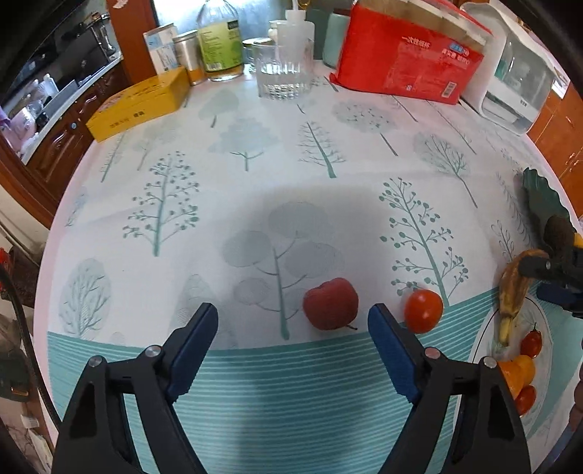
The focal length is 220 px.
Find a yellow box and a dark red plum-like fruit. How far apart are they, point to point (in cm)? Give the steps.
Yellow box: pixel (140, 102), depth ≈ 23.1 cm
Dark red plum-like fruit: pixel (331, 303), depth ≈ 11.9 cm
Offset across the image ≈ 35.5 cm
Depth offset = 23.1 - 11.9 = 11.2 cm
Total distance = √(offset across the image² + depth offset²) = √(35.5² + 11.2²) = 37.2 cm
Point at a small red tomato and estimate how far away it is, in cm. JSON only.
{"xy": [423, 311], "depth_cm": 12.2}
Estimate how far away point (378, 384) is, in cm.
12.2
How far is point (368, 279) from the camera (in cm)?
15.4
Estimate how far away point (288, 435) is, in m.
0.108
